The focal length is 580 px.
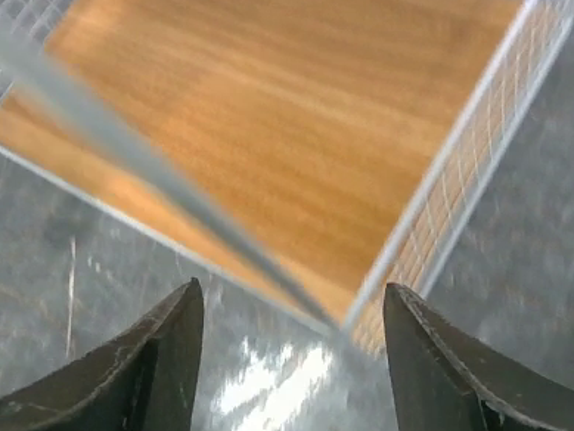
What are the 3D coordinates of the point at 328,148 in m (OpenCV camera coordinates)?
(0.021, -0.034, 0.289)

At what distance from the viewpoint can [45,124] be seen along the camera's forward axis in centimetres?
35.6

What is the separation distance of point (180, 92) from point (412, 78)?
13.1 cm

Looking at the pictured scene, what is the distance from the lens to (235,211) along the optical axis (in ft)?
0.963

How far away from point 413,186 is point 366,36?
0.092 m

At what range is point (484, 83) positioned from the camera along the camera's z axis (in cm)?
20.2

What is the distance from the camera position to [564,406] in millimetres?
72

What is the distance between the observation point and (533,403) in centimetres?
7.3

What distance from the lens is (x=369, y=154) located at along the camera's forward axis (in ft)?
0.922

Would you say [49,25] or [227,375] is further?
[49,25]

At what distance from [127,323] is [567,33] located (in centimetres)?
27.0

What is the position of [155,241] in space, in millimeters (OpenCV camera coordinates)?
(-72, 14, 317)

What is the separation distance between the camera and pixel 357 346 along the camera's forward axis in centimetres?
26.2

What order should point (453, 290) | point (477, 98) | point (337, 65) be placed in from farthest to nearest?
point (337, 65), point (453, 290), point (477, 98)

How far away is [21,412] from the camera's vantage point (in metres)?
0.072

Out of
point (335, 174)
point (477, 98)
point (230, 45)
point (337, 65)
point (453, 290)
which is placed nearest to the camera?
point (477, 98)

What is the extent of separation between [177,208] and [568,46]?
8.44 inches

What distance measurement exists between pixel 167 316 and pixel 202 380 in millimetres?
174

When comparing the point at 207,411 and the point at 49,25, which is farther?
the point at 49,25

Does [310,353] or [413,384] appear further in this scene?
[310,353]

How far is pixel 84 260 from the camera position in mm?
328

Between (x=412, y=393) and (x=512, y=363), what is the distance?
0.027m

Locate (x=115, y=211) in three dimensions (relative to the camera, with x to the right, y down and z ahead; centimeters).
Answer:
(-9.7, -0.2, 32.9)
